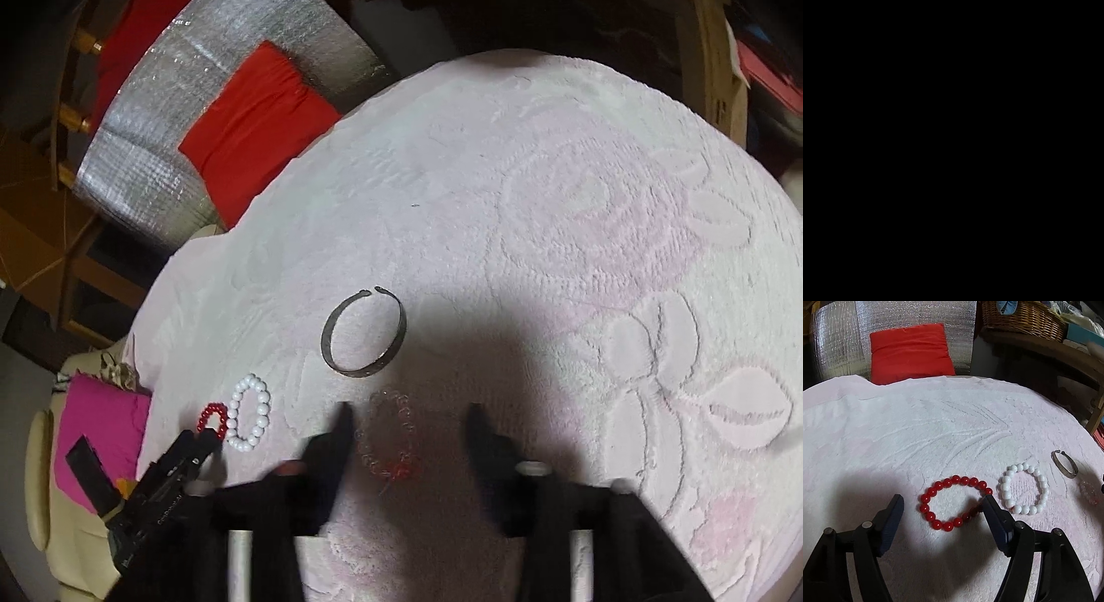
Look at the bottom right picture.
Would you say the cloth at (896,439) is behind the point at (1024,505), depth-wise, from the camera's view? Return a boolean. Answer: true
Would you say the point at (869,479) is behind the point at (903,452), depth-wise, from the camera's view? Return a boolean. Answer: false
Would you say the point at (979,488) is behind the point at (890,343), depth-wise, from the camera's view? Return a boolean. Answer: false
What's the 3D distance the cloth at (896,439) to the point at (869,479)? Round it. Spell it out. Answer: seven centimetres
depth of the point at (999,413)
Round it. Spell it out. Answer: twenty-seven centimetres
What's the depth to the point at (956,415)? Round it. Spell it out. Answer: twenty-five centimetres
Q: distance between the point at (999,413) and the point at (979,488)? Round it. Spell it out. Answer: nineteen centimetres
